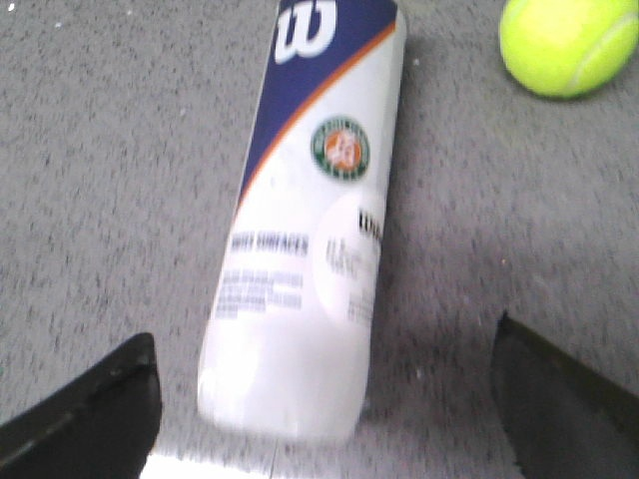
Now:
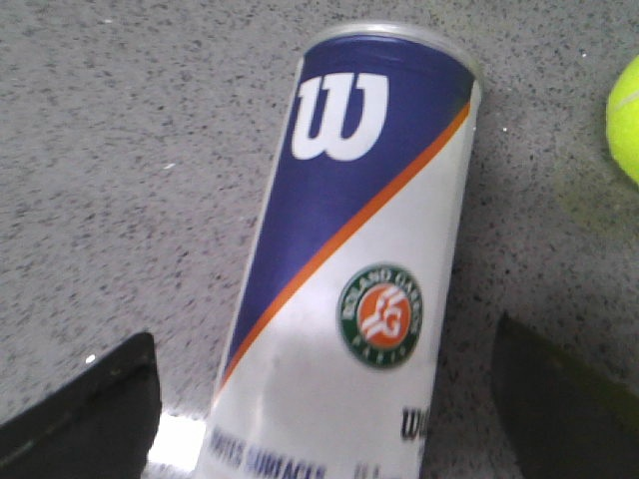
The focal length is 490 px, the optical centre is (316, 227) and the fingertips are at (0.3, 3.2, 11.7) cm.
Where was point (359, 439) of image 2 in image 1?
[330, 225]
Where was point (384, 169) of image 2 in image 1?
[337, 59]
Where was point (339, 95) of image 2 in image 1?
[304, 17]
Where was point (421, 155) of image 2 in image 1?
[362, 51]
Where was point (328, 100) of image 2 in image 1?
[297, 22]
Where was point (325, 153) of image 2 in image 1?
[297, 55]
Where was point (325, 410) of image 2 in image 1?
[306, 205]
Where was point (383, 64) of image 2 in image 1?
out of view
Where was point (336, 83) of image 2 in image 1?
[301, 10]
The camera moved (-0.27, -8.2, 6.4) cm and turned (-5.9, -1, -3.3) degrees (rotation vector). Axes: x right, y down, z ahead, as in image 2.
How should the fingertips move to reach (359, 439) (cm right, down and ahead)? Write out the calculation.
Match in image 1: (330, 225)
Lens distortion: small
With the camera's turn undone = (330, 225) rotated by (5.9, 1, 3.3) degrees = (340, 175)
Shift in y = 175 - 439 = -264 px
Pixels from centre = 175 - 227 = -52 px
Depth = (focal length · move down - pixels from centre · move ahead) / shift = (490 · (-8.2) - (-52) · 6.4) / (-264) = (-4018 - (-332.8)) / (-264) = -3685.2 / (-264) = 14.0 cm
Right of the camera = (x - centre x) · depth / focal length = (359 - 316) · 14.0 / 490 = 1.2 cm
Down from the camera = (y - centre y) · depth / focal length = (439 - 227) · 14.0 / 490 = 6.1 cm
Offset = (right, down, depth) - fingertips = (1.2, 6.1, 14.0) - (0.3, 3.2, 11.7) = (0.9, 2.9, 2.3) cm
Would the fingertips close on that exact spot? no
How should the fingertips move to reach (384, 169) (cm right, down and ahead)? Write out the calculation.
Match in image 1: (337, 59)
Lens distortion: small
With the camera's turn undone = (337, 59) rotated by (5.9, 1, 3.3) degrees = (358, 2)
Shift in y = 2 - 169 = -167 px
Pixels from centre = 2 - 227 = -225 px
Depth = (focal length · move down - pixels from centre · move ahead) / shift = (490 · (-8.2) - (-225) · 6.4) / (-167) = (-4018 - (-1440)) / (-167) = -2578 / (-167) = 15.4 cm
Right of the camera = (x - centre x) · depth / focal length = (384 - 316) · 15.4 / 490 = 2.1 cm
Down from the camera = (y - centre y) · depth / focal length = (169 - 227) · 15.4 / 490 = -1.8 cm
Offset = (right, down, depth) - fingertips = (2.1, -1.8, 15.4) - (0.3, 3.2, 11.7) = (1.8, -5.0, 3.7) cm
Would the fingertips close on that exact spot? no
